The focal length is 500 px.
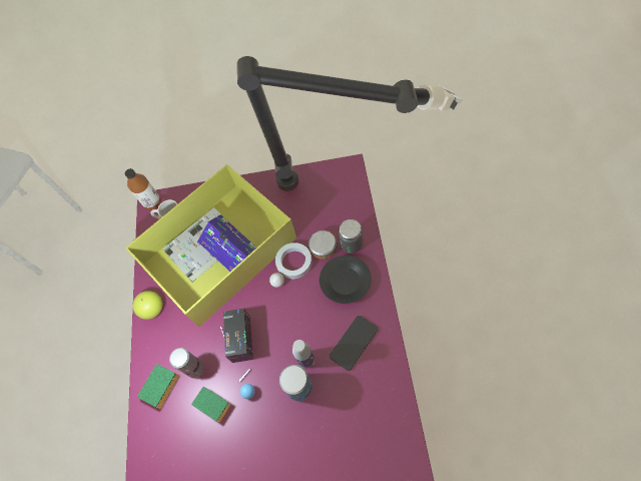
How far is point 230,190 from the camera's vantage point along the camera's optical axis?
1.672 metres

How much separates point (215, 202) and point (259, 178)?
16.8 centimetres

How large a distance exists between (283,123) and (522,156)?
1284 millimetres

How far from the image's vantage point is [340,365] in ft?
4.484

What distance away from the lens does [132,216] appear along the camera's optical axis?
262.1 centimetres

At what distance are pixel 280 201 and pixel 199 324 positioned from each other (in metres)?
0.469

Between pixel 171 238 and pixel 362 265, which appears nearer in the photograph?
pixel 362 265

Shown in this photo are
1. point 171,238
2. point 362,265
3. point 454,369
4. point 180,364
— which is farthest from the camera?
point 454,369

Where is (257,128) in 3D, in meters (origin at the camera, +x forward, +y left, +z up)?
(2.805, 0.353, 0.629)

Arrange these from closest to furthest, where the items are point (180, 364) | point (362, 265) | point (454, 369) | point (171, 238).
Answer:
point (180, 364)
point (362, 265)
point (171, 238)
point (454, 369)

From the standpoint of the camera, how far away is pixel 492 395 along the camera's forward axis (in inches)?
80.26

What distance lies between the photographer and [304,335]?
4.667 feet

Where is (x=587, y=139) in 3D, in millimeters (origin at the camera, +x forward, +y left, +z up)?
(2547, -1365, 515)

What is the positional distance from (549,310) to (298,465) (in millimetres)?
1413

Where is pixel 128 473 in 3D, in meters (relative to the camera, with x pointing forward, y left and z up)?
(1.303, 0.502, -0.609)

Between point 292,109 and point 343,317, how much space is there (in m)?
1.722

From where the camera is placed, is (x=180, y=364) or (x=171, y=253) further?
(x=171, y=253)

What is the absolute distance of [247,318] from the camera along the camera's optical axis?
142.8cm

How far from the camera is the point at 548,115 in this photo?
2640 mm

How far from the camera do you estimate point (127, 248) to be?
4.846 ft

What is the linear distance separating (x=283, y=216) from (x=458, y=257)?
1.142m

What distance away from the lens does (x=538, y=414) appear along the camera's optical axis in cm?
198.8

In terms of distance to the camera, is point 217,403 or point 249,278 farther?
point 249,278
